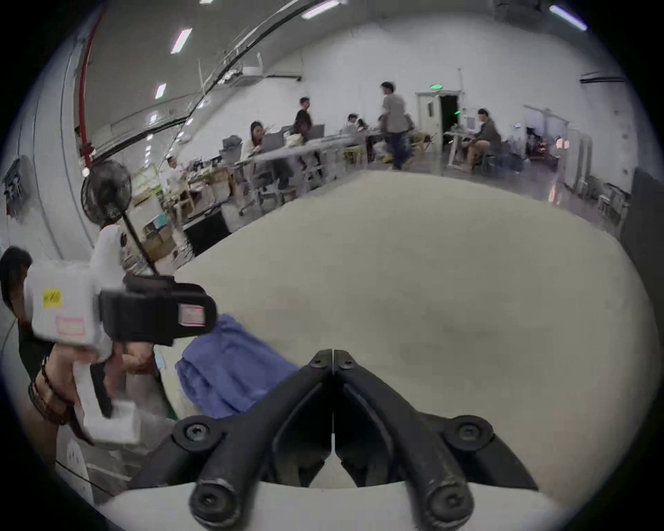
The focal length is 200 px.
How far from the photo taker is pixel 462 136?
262.4 centimetres

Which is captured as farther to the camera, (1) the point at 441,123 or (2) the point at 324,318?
(1) the point at 441,123

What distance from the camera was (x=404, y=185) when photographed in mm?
900

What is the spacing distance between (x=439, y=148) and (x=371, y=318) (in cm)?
703.8

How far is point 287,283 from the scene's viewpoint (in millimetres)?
440

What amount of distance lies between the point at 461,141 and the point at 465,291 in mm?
4151

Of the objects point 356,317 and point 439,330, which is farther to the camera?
point 356,317

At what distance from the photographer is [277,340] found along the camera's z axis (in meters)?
0.32

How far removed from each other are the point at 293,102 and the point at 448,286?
31.847ft

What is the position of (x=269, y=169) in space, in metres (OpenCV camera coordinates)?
(-0.800, -1.226, 2.235)

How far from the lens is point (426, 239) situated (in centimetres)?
48.9

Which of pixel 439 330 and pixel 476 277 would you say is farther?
pixel 476 277

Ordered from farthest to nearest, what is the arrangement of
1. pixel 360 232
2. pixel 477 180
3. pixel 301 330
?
pixel 477 180, pixel 360 232, pixel 301 330

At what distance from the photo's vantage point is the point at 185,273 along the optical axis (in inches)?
22.24

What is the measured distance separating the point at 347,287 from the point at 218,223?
152.6cm

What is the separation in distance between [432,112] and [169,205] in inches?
294.78

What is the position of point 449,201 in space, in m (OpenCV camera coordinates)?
(0.476, -0.261, 0.678)

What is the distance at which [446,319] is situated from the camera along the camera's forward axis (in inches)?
11.48

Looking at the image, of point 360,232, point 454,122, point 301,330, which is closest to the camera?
point 301,330

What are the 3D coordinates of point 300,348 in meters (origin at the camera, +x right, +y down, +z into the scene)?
(-0.052, 0.137, 0.301)

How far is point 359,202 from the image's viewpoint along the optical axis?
0.77 meters

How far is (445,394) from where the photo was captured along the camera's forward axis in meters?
0.20

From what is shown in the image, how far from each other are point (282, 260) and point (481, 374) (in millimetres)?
506
